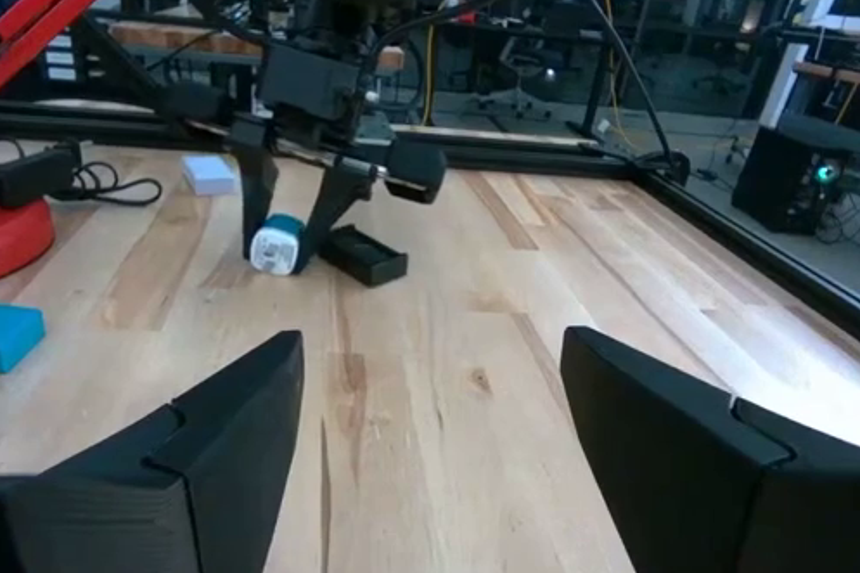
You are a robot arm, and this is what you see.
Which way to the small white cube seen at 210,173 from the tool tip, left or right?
Left, I think.

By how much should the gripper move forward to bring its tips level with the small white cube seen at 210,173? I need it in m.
About 0.393 m along the axis.

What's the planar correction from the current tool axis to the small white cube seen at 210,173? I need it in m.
You'd move 0.172 m to the left and 0.043 m down.

